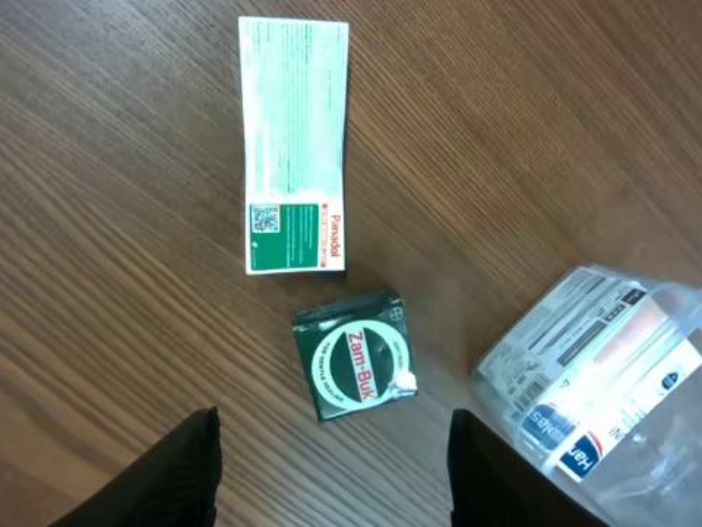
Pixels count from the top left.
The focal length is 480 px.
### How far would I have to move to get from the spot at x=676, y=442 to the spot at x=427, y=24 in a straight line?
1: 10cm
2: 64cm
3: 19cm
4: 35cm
4: 35cm

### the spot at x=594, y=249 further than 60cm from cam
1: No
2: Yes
1: No

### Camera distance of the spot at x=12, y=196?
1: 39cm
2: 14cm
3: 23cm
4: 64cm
3: 23cm

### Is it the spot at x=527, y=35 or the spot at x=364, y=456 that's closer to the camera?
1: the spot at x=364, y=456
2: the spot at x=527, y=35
2: the spot at x=527, y=35

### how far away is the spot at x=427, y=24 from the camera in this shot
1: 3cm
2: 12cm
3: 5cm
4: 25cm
4: 25cm

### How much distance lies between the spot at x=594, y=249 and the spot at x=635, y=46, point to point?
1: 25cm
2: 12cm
2: 12cm

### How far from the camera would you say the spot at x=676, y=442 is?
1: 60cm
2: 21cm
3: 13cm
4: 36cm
4: 36cm

